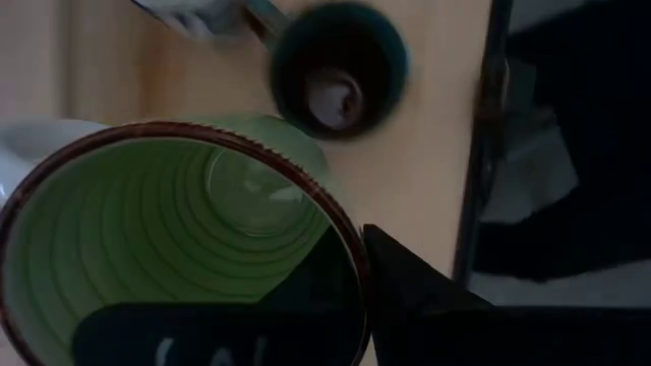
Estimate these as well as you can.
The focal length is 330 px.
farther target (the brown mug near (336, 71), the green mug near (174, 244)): the brown mug
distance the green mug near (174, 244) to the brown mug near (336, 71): 22 cm
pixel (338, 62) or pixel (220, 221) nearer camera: pixel (220, 221)
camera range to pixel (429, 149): 33 cm
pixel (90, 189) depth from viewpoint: 10 cm
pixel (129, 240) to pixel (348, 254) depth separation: 4 cm
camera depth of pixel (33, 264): 10 cm
